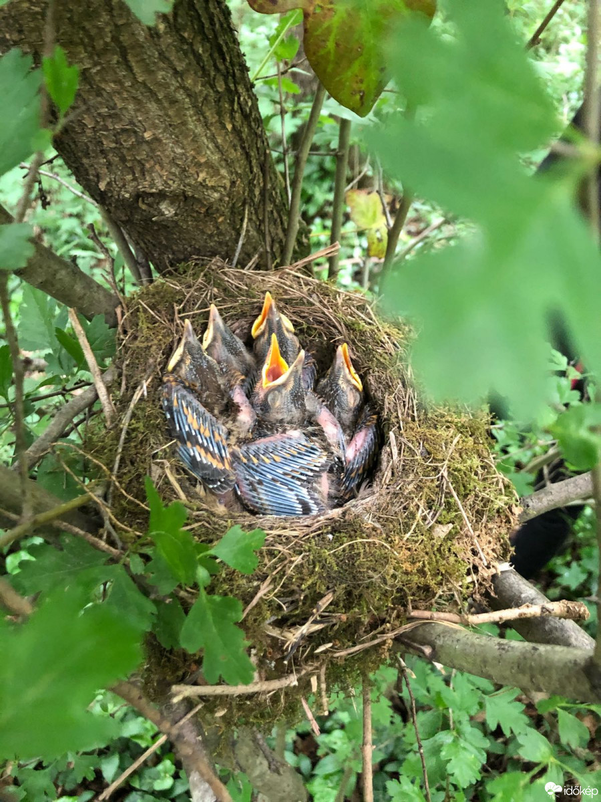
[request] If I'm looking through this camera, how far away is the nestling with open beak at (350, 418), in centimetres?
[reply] 33.2
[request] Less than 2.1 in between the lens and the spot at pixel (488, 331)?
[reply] no
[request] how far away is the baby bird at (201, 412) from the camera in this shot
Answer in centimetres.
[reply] 29.8
